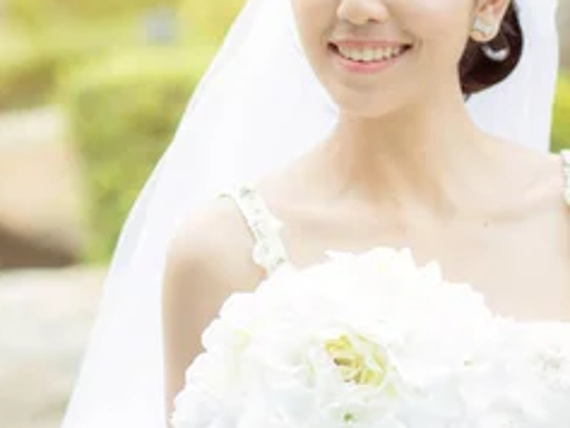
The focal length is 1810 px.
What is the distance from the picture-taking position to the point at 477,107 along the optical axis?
113 inches

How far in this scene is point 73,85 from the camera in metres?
9.13

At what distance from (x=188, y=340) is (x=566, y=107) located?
626cm

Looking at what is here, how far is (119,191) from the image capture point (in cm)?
890

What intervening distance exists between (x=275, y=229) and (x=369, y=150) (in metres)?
0.18

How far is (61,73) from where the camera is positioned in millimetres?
13208

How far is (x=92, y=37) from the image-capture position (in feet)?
47.4

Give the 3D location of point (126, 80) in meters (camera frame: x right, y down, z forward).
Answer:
(-0.78, -0.66, 8.87)

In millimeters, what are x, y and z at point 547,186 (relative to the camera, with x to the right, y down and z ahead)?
(367, -39, 2566)

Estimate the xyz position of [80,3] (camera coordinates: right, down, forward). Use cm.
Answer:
(-210, -216, 1853)

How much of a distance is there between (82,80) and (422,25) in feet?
22.6

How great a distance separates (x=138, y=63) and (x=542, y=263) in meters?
6.70

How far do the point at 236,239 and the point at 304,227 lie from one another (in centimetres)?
10

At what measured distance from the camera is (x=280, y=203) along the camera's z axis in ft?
8.18

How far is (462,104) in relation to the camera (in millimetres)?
2536

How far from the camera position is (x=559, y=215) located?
8.31 feet

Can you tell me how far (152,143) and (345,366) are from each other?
7.02 meters

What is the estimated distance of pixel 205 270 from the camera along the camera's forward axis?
2.41 metres
